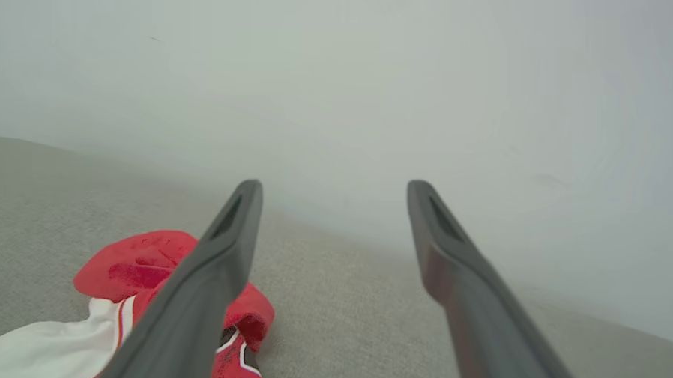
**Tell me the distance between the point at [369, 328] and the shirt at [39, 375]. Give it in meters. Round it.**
0.24 m

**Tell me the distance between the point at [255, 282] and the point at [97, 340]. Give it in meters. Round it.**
0.13 m

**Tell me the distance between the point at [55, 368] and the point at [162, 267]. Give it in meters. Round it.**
0.09 m

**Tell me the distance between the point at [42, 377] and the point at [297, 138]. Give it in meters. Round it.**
0.44 m

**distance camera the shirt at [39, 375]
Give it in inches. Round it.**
9 in

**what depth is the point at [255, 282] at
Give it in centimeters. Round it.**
34 cm

